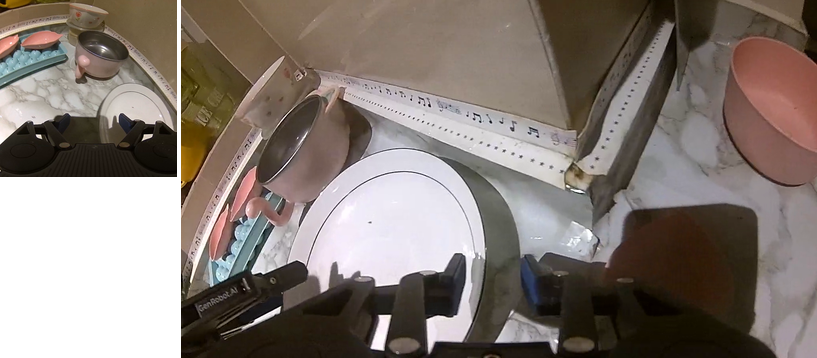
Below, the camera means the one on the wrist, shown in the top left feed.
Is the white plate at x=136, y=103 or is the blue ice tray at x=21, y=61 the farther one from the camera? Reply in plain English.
In terms of distance to the camera, between the white plate at x=136, y=103 and the blue ice tray at x=21, y=61 the larger belongs to the white plate.
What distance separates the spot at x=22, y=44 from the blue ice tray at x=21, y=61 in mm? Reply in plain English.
The distance of the spot at x=22, y=44 from the blue ice tray at x=21, y=61 is about 44 millimetres.
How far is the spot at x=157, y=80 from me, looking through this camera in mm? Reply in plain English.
The z-distance from the camera to the spot at x=157, y=80 is 224 millimetres.
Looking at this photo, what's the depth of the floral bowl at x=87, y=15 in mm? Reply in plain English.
From where the picture was taken, the floral bowl at x=87, y=15 is about 203 millimetres away.
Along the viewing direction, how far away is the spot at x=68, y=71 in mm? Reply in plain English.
The spot at x=68, y=71 sits 235 millimetres from the camera.
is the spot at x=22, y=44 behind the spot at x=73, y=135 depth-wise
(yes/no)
Yes
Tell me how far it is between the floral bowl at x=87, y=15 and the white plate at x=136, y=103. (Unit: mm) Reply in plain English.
The floral bowl at x=87, y=15 and the white plate at x=136, y=103 are 244 millimetres apart.
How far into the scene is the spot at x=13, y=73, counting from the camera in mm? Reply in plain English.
In this image, the depth of the spot at x=13, y=73 is roughly 163 millimetres.
